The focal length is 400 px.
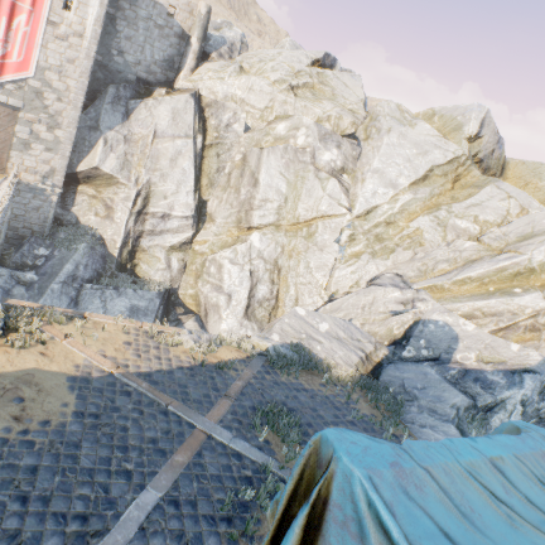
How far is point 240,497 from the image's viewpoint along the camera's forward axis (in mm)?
6690

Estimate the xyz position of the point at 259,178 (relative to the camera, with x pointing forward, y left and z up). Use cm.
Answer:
(2356, 83, 569)

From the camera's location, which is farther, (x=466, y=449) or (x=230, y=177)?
(x=230, y=177)

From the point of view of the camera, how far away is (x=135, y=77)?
26017mm

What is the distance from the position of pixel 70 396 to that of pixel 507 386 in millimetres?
11449

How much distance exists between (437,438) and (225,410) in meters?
5.34

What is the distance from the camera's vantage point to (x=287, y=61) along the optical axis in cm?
2840

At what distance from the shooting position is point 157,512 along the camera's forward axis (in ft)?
19.3

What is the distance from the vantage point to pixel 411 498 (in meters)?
3.02

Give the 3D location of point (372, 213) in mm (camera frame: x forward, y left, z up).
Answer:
(21509, -5270, 3227)

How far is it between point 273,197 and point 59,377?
677 inches

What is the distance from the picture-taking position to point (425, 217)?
835 inches

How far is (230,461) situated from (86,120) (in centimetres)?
2480

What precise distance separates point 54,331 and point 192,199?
55.8 feet

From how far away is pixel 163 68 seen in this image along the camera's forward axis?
26628 millimetres

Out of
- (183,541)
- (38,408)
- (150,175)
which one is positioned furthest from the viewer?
(150,175)

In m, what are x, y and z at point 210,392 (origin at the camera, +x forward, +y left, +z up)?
(9.08, 1.39, -2.58)

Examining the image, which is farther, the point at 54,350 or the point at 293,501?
the point at 54,350

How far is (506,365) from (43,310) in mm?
13218

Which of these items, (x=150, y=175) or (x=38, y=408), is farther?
(x=150, y=175)

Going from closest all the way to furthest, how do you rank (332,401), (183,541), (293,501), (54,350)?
(293,501) < (183,541) < (54,350) < (332,401)

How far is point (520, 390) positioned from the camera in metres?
12.0

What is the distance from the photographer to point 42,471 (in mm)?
5805
